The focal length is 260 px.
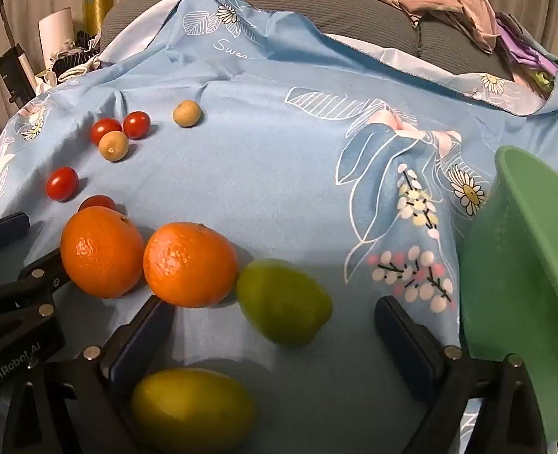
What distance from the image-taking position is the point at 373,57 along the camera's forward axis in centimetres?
37.9

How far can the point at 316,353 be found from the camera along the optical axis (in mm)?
102

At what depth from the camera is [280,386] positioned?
3.58 inches

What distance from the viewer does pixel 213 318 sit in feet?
0.36

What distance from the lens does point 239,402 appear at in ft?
0.22

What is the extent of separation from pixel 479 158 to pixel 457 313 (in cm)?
27.4

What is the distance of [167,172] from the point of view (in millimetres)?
175

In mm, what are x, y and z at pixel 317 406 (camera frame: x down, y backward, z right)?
(74, -86, 16)

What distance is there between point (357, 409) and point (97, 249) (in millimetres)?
130

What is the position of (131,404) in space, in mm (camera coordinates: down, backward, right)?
(58, -57, -48)

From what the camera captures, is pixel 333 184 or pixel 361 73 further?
pixel 361 73

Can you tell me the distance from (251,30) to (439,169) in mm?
410

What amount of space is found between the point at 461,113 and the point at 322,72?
260 millimetres

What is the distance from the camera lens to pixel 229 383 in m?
0.07

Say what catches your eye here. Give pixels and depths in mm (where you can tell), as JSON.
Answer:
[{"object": "green bowl", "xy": [531, 289]}, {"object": "floral blue cloth", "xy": [275, 173], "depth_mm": 182}]

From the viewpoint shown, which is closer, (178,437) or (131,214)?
(178,437)

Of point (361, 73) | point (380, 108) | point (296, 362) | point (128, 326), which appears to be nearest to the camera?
point (128, 326)

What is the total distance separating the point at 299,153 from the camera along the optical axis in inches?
7.85
